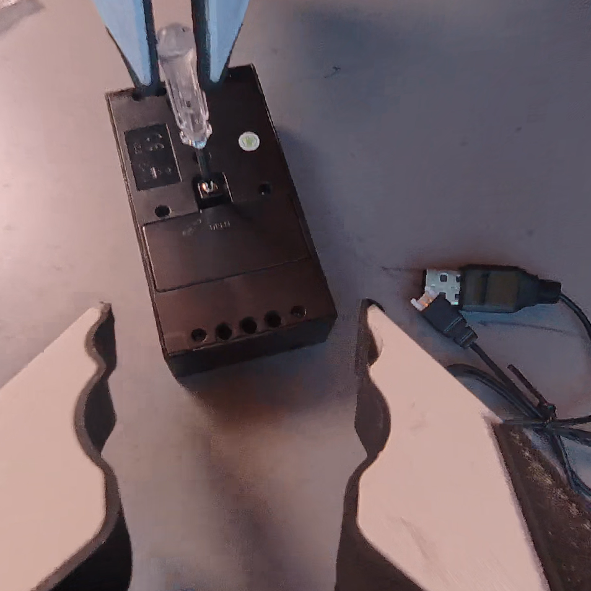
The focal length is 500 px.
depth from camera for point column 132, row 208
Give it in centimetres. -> 16.0
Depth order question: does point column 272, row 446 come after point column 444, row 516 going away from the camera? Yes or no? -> Yes
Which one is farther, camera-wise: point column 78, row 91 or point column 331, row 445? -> point column 78, row 91
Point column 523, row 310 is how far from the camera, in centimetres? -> 19.4
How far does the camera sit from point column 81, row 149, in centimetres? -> 20.3
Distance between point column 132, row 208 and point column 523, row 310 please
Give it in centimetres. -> 14.4
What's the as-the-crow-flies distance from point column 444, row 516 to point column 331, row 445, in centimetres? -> 9.5
